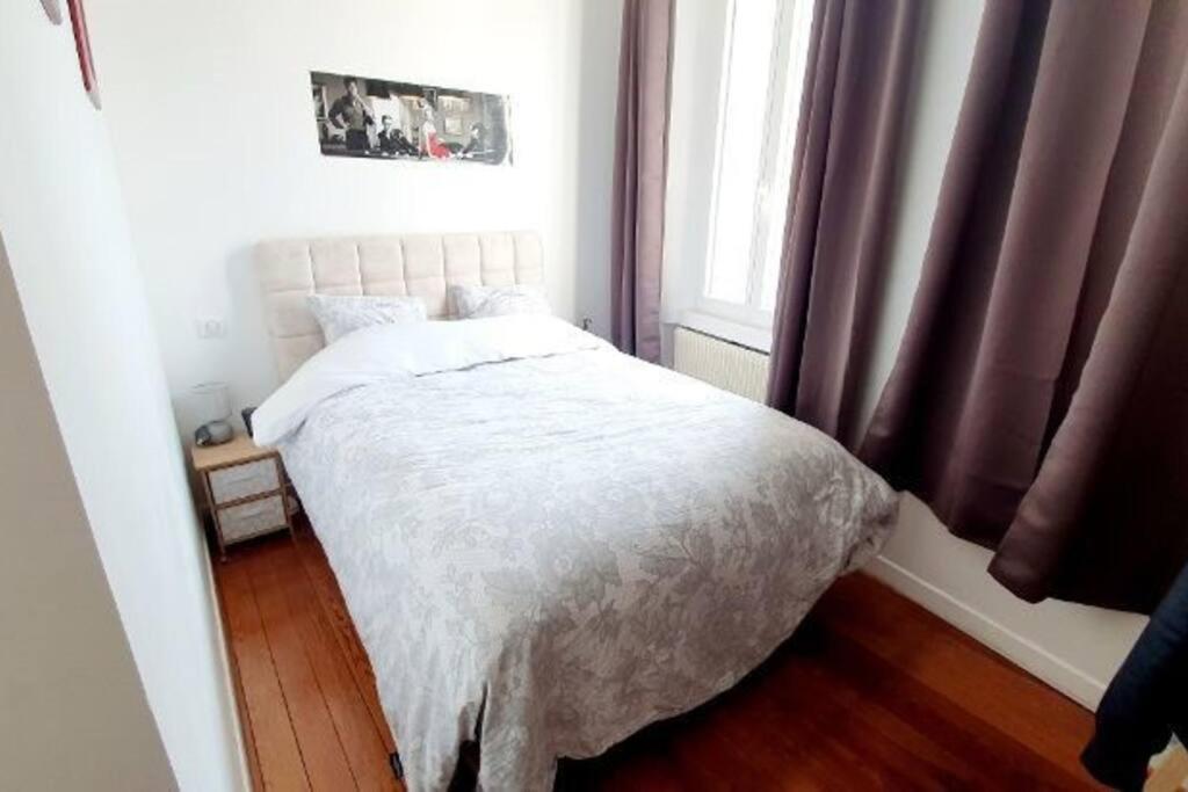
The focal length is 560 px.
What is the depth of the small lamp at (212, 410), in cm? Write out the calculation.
Endpoints: (213, 382), (213, 445)
True size: about 26.6 cm
Size in pixels = 445 - 382 = 63 px
Distance from the camera = focal length * true size / size in pixels = 560 * 26.6 / 63 = 236.4 cm
